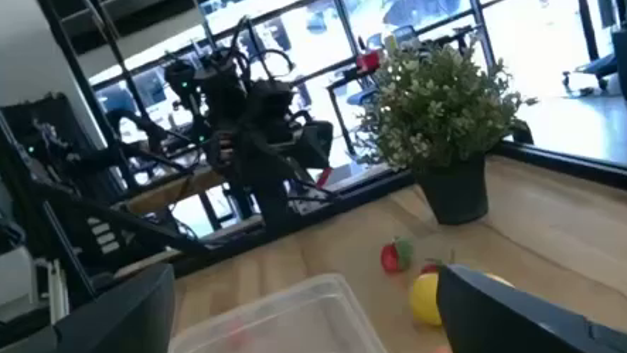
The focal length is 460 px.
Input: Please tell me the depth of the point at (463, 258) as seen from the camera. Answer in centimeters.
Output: 49.7 centimeters
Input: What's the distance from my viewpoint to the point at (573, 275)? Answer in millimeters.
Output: 408 millimeters
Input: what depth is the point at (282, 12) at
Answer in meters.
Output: 3.925 meters
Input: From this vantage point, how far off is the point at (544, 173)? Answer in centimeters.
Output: 63.4 centimeters
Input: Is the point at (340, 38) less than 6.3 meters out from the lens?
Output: yes
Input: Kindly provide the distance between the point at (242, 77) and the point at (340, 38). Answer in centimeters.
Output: 354.5 centimeters
